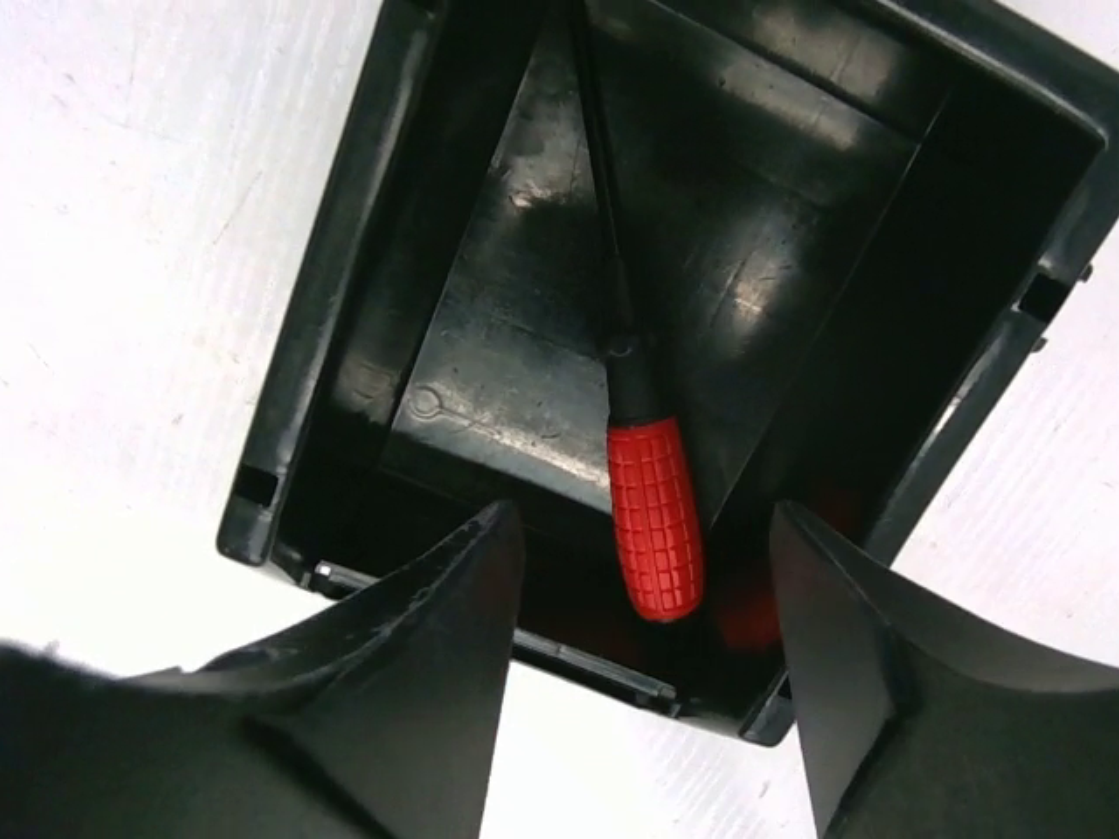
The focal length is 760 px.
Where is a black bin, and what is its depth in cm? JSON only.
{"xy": [883, 156], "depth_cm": 19.1}
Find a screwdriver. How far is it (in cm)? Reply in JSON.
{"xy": [656, 520], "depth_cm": 19.3}
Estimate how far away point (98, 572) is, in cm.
22.7
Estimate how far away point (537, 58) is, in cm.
18.3
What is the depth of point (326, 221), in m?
0.135
